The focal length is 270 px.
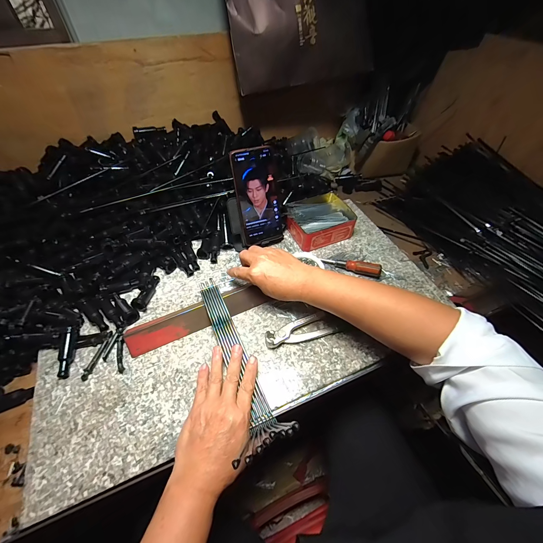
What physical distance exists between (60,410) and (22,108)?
0.537 meters

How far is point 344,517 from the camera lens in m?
0.414

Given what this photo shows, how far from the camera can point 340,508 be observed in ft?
1.404

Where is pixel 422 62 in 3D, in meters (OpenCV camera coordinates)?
(0.391, -0.544, 0.698)

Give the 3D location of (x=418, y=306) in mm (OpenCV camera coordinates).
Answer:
(175, 42, 321)

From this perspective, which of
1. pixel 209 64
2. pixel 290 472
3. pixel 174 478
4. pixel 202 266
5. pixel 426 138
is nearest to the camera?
pixel 174 478

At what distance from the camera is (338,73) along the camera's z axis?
0.580 m

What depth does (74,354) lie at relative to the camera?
0.391 m

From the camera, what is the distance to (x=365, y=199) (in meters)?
0.709

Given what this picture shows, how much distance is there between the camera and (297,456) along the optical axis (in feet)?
2.989

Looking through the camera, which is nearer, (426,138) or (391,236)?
(391,236)

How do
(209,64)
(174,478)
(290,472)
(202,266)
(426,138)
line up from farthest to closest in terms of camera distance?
(290,472) → (426,138) → (209,64) → (202,266) → (174,478)

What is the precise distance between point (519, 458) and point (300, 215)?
1.455ft

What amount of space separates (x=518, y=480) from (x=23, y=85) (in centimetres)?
84.6

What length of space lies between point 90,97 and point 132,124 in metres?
0.079

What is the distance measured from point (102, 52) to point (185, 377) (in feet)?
1.928

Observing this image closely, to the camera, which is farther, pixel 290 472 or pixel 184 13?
pixel 290 472

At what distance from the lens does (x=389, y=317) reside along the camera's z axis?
0.327 m

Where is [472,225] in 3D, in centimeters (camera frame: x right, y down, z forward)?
(41.3, -9.5, 55.2)

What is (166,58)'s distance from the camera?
52.5 cm

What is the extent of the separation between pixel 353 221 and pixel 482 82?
461mm

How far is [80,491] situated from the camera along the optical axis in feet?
0.983

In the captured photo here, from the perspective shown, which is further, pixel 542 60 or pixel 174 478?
pixel 542 60
